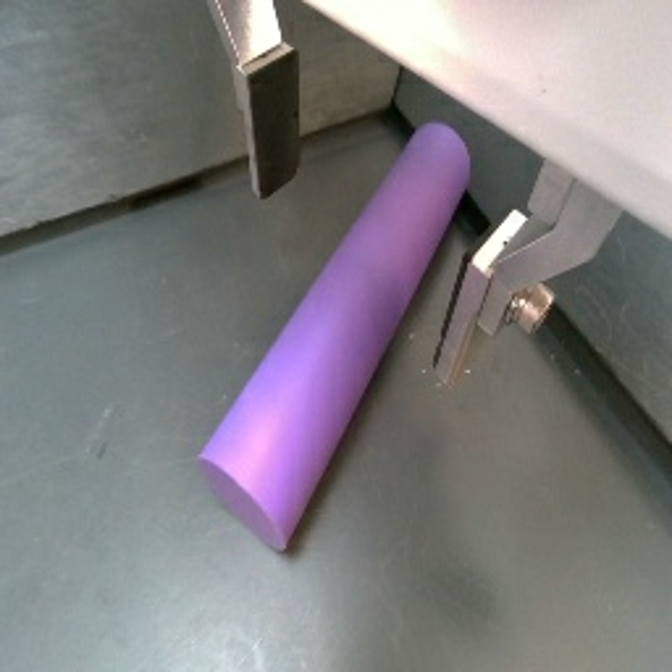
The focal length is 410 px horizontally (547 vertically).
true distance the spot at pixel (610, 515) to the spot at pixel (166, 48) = 24 centimeters.
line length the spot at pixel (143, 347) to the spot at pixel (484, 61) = 15 centimeters.
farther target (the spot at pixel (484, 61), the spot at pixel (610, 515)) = The spot at pixel (610, 515).
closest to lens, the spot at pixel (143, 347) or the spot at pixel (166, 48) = The spot at pixel (143, 347).
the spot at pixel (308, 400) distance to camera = 12 centimeters.
